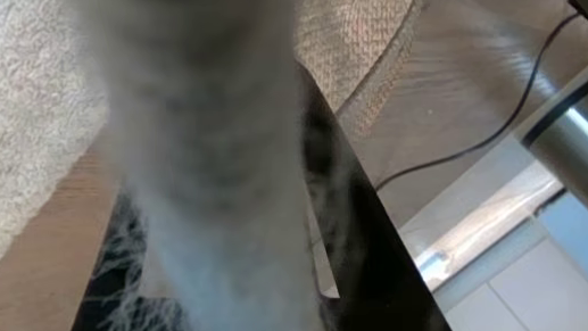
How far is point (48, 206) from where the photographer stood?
48.1 cm

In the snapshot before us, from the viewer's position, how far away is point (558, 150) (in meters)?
1.293

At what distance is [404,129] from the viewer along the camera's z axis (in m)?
0.890

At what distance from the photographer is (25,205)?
46.0 centimetres

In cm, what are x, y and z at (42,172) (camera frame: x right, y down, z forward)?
(-15.5, 0.5, 43.8)

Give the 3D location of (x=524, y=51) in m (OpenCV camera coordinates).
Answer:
(0.268, -0.137, 0.917)

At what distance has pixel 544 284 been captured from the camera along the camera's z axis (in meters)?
2.538

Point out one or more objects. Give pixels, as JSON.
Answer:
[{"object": "thin cable", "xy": [494, 138]}]

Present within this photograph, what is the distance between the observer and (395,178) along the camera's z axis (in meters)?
1.054

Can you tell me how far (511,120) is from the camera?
1.179 m

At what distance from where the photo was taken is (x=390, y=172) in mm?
1014
